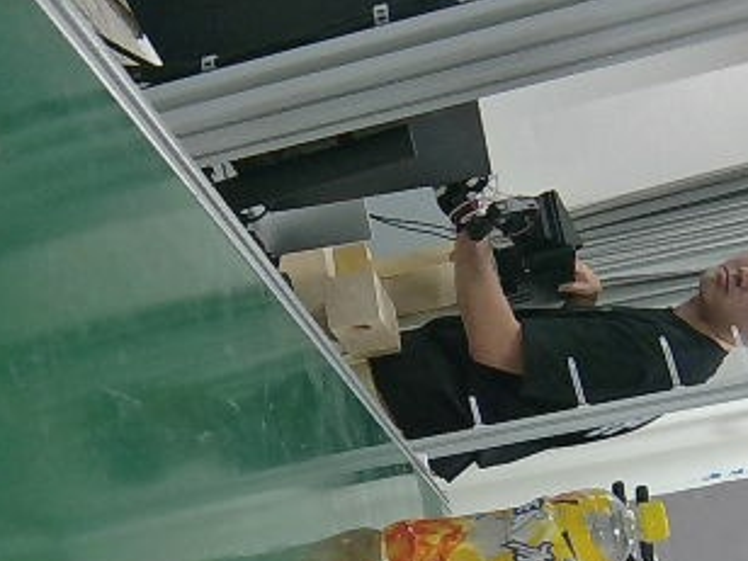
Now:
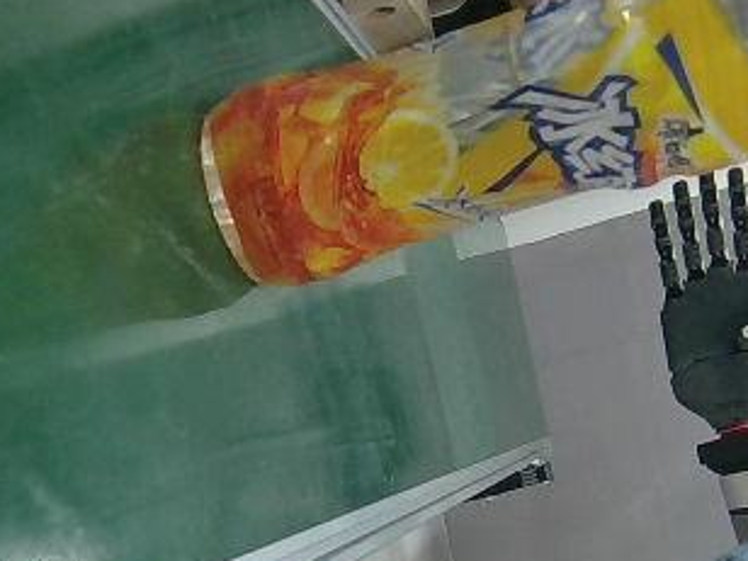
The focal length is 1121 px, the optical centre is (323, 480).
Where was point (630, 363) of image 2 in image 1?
out of view
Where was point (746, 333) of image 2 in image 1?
out of view
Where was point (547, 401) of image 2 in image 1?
out of view
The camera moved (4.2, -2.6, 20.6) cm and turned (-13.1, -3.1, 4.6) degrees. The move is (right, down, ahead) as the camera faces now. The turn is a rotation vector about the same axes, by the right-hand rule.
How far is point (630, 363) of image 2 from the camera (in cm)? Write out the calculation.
Match in image 1: out of view, so can't triangulate
Depth ~ 152.2 cm
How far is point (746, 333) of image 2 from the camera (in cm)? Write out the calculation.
Match in image 1: out of view, so can't triangulate
Depth ~ 111.3 cm
